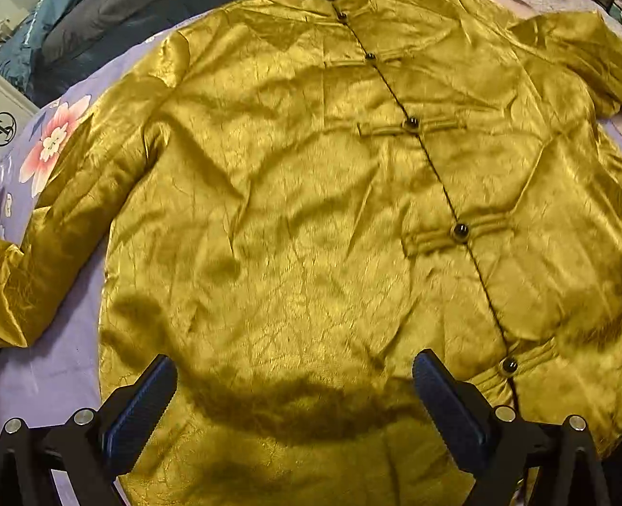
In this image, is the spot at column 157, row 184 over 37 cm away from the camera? No.
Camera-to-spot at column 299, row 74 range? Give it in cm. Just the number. 21.8
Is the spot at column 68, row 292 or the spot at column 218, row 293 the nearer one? spot at column 218, row 293
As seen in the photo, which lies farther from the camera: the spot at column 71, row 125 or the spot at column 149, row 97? spot at column 71, row 125
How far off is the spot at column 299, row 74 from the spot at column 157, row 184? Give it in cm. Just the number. 14.7
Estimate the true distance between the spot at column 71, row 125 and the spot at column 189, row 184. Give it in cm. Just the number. 29.5
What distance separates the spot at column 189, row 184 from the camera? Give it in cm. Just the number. 18.7
